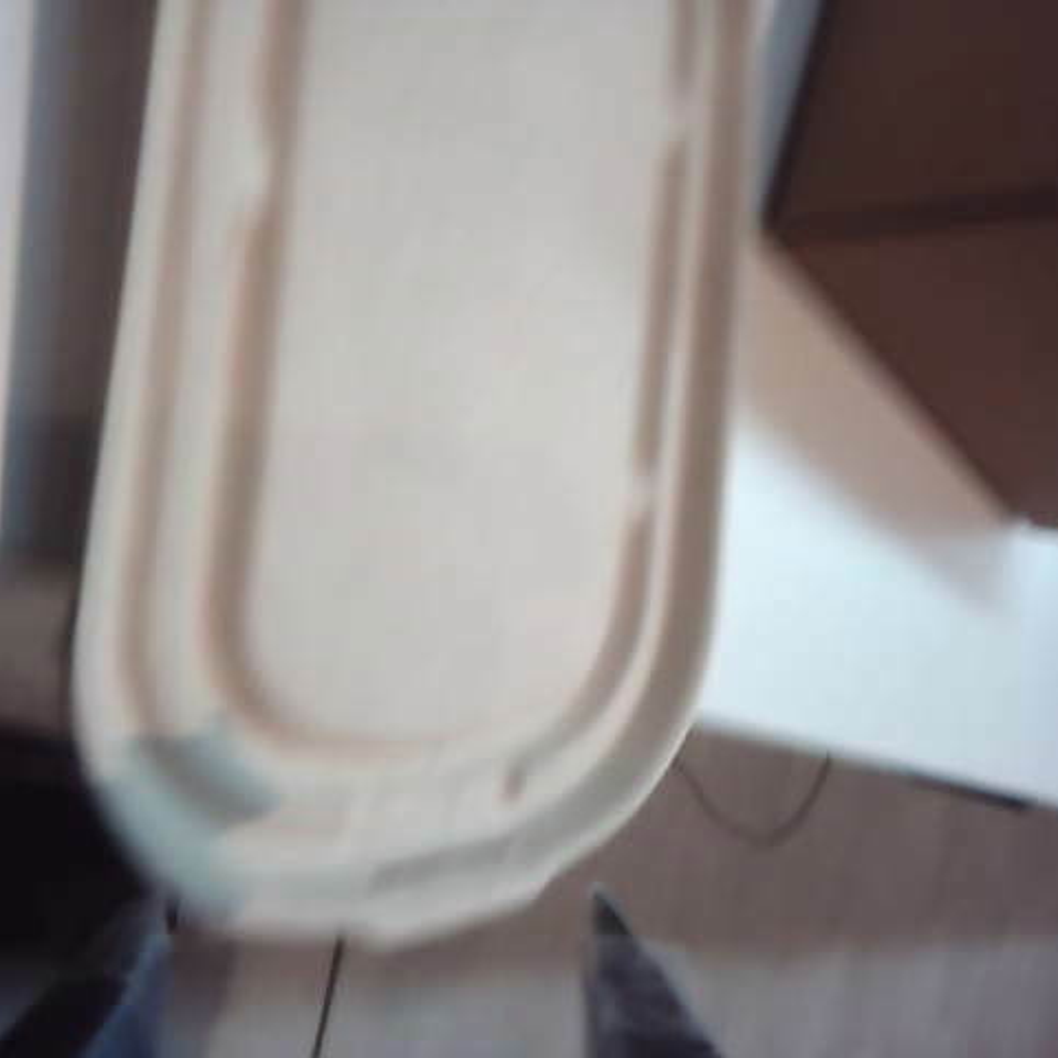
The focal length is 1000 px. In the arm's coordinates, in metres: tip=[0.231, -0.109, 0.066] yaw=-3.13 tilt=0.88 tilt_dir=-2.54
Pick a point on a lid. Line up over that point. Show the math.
Lid: at (395, 618)
Spot straight below the gripper: (181, 828)
Error right in the picture ≈ 0.036 m
Error up in the picture ≈ 0.023 m
Picture right, in the arm's axes = (cos(yaw), sin(yaw)) = (cos(-3.13), sin(-3.13)) = (-1.000, -0.012)
Picture up, in the arm's axes = (-sin(yaw), cos(yaw)) = (0.012, -1.000)
Move = error right × picture right + error up × picture up = 0.036 × (-1.000, -0.012) + 0.023 × (0.012, -1.000) = (-0.036, -0.023) m
New position = tip + move = (0.231, -0.109) + (-0.036, -0.023) = (0.195, -0.132) m
Distance to move = √((-0.036)² + (-0.023)²) = 0.043 m
Lined up already (within 0.02 m)? 0.043 ≥ 0.02, so no
